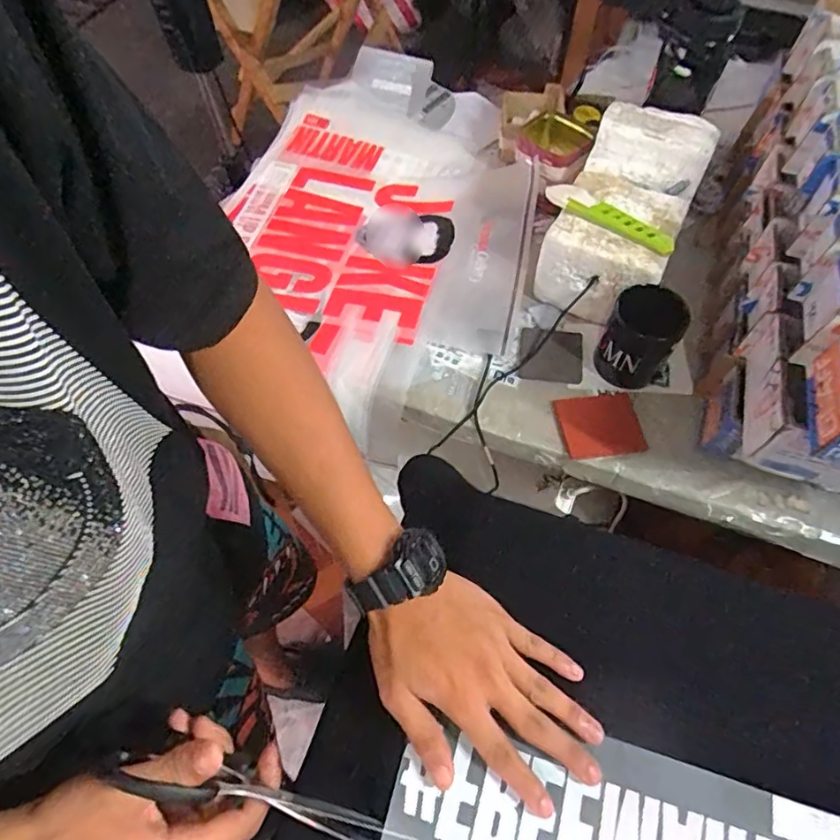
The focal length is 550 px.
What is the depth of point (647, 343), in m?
0.585
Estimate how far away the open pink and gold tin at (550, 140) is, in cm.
77.6
